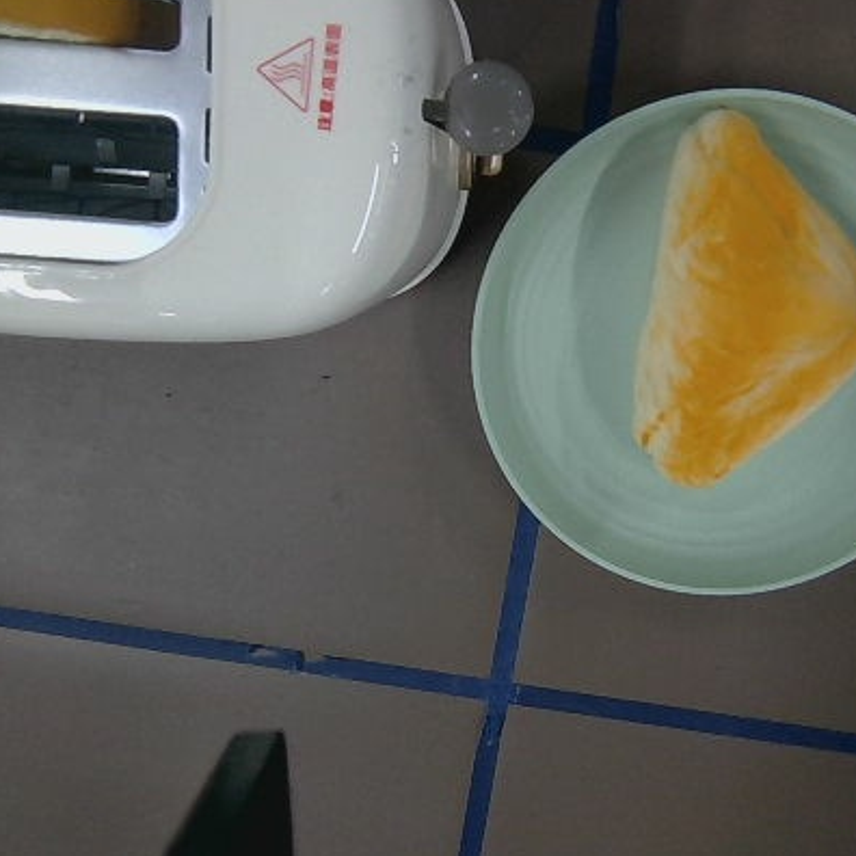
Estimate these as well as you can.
the toaster left/right from fingers ... left: 4.6 inches
the knob range from camera ... 10.2 inches
the knob horizontal side vs hand ... left
Up or down in image to aim the jaws at the knob ... up
the toaster depth estimate ... 9.9 inches
